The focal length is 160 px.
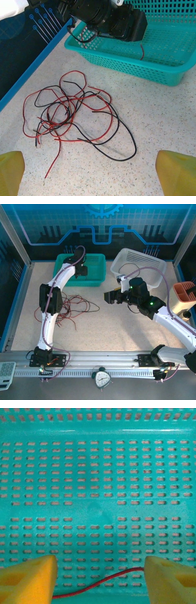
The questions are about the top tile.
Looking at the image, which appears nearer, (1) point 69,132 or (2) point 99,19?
(2) point 99,19

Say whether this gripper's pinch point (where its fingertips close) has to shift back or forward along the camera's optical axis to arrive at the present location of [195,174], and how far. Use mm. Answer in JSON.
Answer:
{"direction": "back", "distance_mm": 27}

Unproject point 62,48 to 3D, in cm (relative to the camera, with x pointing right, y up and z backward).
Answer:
(-14.8, 20.8, -66.2)

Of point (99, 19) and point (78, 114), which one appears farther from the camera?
point (78, 114)

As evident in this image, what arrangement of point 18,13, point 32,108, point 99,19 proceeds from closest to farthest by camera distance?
point 18,13 < point 99,19 < point 32,108

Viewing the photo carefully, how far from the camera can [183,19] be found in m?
0.447

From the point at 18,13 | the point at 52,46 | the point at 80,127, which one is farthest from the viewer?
the point at 52,46

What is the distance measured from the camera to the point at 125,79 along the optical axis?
0.448 m

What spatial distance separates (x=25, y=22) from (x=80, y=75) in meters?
0.358

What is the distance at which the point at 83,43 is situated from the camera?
1.659ft

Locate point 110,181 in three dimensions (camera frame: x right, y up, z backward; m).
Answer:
(0.025, -0.170, -0.325)

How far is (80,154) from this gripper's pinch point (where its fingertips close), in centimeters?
30.7

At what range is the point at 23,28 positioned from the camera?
0.645 metres

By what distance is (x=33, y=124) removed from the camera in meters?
0.494

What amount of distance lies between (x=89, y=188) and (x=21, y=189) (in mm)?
189

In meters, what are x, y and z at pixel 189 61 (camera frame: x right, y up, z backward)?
(0.155, 0.062, -0.281)

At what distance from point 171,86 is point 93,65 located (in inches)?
9.87

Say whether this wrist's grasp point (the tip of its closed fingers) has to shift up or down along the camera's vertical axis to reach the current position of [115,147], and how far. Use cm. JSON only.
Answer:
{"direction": "down", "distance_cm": 7.4}

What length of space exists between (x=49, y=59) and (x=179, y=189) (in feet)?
2.177

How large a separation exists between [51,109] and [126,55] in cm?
28.5

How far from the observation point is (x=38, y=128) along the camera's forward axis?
1.570ft

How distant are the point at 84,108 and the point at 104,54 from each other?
16.1 cm

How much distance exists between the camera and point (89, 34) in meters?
0.518

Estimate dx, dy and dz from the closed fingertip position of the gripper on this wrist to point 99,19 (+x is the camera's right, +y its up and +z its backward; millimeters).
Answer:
(8, 175, -192)

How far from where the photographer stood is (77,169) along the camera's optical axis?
36.3cm

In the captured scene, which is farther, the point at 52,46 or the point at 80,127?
the point at 52,46

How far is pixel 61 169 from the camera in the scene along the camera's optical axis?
1.240ft
